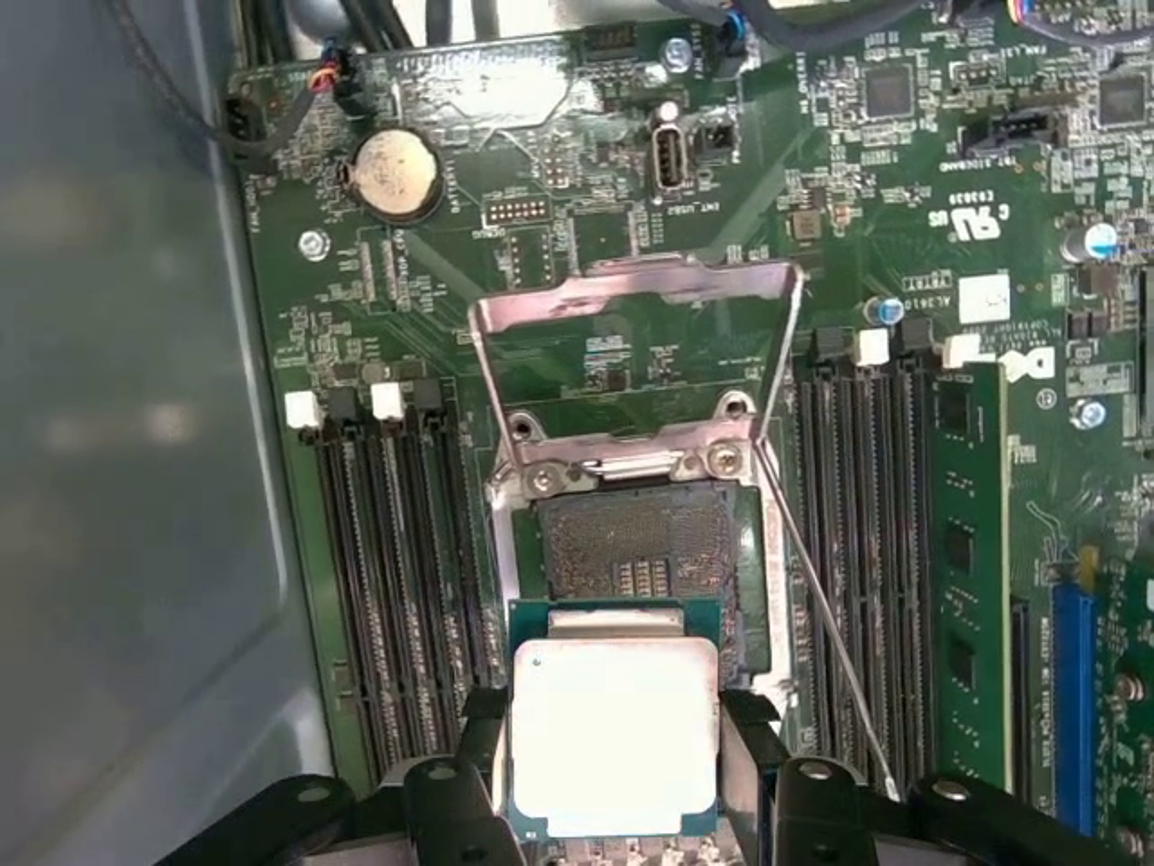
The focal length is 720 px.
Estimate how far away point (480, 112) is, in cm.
17.7
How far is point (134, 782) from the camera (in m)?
0.121
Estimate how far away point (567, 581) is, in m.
0.190
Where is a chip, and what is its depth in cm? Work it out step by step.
Pixel: (888, 82)
Opposite edges: (888, 67), (888, 118)
Apparent size = 118 - 67 = 51 px
Actual size ≈ 1.2 cm
Distance = focal length * actual size / apparent size = 720 * 1.2 / 51 = 16.9 cm
